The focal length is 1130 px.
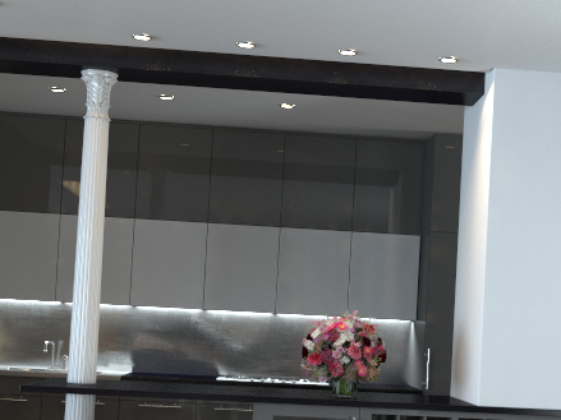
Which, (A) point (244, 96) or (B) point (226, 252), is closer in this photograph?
(A) point (244, 96)

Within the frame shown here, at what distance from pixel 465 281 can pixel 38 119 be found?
4.02 m

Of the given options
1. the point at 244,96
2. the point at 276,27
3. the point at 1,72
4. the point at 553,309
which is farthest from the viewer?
the point at 244,96

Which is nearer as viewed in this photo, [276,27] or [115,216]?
[276,27]

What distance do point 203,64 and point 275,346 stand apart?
3.33 meters

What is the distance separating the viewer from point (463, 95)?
726cm

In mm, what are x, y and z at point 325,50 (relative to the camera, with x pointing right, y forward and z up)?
(268, 6785, 938)

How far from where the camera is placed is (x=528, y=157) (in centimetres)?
687

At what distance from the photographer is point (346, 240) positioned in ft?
31.1

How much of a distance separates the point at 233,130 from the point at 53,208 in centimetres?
161

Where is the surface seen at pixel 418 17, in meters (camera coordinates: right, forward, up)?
(0.72, 5.95, 1.00)

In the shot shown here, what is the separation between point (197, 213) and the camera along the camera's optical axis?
373 inches

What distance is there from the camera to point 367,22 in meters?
6.12

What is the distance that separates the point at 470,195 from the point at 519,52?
1208mm

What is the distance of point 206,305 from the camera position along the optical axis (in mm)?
9400

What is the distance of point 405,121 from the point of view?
8842 mm

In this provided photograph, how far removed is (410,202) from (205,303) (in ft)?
6.29

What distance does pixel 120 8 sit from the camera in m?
6.19

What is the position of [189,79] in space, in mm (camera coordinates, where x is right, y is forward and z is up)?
(-571, 7358, 822)

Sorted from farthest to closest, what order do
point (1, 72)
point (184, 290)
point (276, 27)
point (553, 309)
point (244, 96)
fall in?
point (184, 290), point (244, 96), point (1, 72), point (553, 309), point (276, 27)

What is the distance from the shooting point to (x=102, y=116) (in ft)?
23.8

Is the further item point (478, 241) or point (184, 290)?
point (184, 290)

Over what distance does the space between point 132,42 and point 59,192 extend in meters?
2.84
